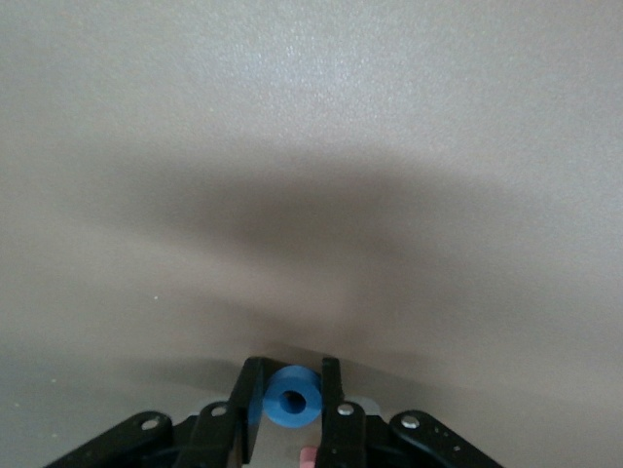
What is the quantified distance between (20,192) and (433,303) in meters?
0.16

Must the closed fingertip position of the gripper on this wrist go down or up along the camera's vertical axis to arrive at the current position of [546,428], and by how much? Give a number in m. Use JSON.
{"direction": "down", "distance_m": 0.021}

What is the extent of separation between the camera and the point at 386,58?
12.6 centimetres

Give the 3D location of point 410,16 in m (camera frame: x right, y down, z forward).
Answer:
(0.031, -0.072, 0.122)

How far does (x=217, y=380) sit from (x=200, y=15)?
140 mm

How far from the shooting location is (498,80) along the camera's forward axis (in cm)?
12.7

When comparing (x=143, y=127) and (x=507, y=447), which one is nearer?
(x=143, y=127)

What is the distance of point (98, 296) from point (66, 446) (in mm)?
80

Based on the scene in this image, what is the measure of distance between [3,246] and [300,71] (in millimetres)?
133

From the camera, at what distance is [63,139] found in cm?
13.5

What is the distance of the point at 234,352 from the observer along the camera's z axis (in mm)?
157

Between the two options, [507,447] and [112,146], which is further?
[507,447]

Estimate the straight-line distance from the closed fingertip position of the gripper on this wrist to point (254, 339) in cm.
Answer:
2.6

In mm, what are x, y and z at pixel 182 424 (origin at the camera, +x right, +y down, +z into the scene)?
(-42, 59, 119)

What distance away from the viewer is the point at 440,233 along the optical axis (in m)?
0.14

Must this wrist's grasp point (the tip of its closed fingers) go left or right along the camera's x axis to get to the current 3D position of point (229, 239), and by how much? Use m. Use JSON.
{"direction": "left", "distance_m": 0.022}

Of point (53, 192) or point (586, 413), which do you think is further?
point (586, 413)

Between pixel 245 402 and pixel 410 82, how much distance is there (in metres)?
0.12

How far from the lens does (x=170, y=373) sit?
161 mm

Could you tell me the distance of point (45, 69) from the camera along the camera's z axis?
12.9cm

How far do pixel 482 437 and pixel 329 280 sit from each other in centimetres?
10.1

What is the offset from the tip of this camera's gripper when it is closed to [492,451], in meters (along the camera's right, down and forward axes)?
(0.090, 0.034, 0.004)

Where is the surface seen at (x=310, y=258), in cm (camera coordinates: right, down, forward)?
(-0.2, 0.8, 14.5)

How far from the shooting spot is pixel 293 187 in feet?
0.45

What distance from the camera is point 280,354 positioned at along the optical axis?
0.515ft
